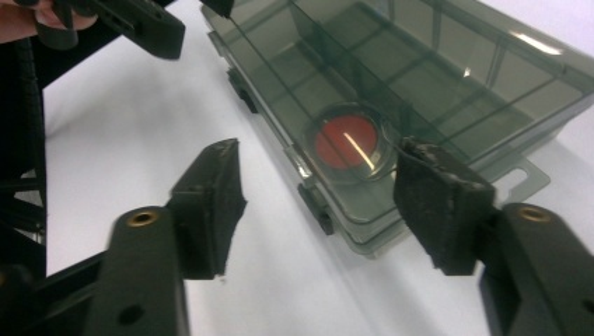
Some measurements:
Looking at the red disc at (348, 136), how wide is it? 4.1 cm
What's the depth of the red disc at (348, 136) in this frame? 20.6 cm
